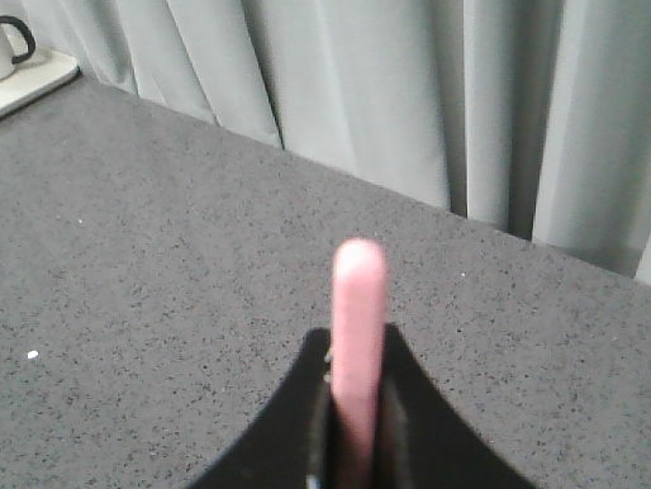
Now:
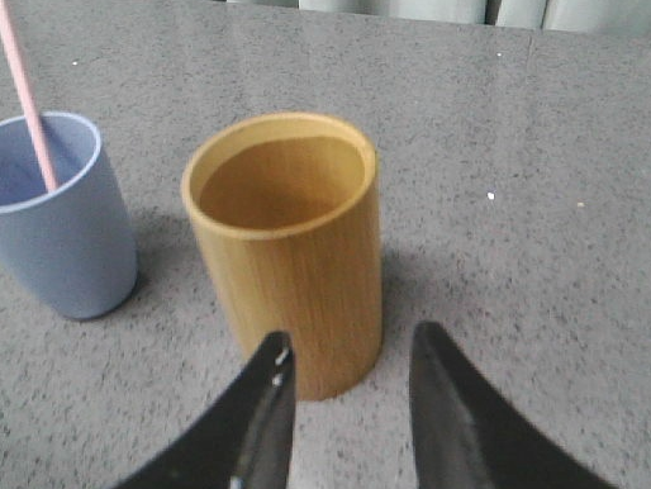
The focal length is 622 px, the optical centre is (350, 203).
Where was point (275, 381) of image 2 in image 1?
on the gripper
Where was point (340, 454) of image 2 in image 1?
out of view
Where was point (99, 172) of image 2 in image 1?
out of view
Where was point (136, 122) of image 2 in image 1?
hidden
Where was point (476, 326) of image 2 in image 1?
out of view
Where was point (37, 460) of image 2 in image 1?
out of view
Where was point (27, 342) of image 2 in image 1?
out of view
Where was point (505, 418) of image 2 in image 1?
on the gripper
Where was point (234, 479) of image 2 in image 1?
on the gripper
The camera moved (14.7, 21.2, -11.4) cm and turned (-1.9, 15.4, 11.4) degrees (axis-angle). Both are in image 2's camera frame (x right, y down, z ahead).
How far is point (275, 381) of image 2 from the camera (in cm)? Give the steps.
In image 1: it moves with the camera, so can't triangulate
Depth by eye ≈ 9.1 cm
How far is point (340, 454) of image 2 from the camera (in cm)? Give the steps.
In image 1: out of view, so can't triangulate
Depth by eye ≈ 30.2 cm
